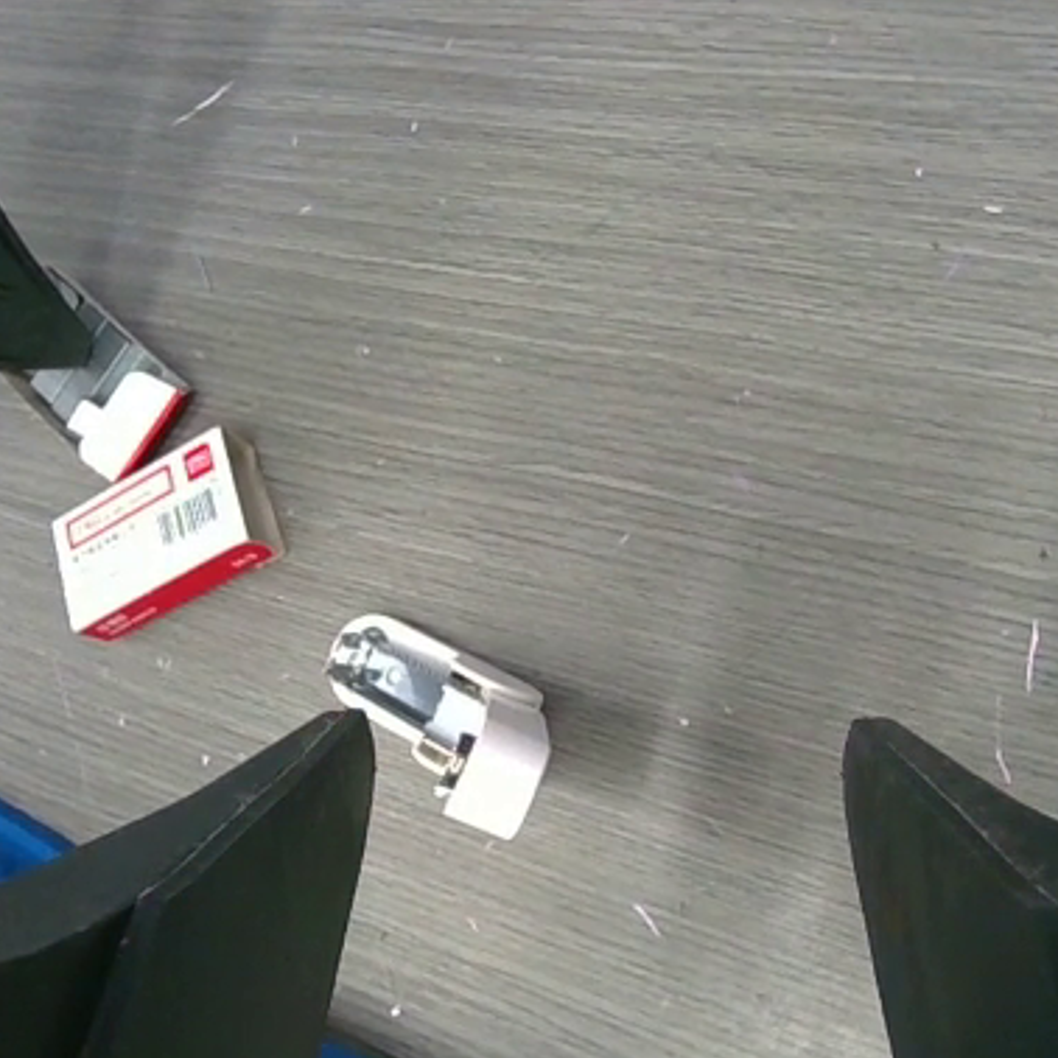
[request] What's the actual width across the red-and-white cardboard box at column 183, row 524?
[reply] 4.2 cm
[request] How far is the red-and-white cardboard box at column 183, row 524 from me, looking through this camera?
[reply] 32.0 cm
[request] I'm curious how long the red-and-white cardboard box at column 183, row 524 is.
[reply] 7.0 cm
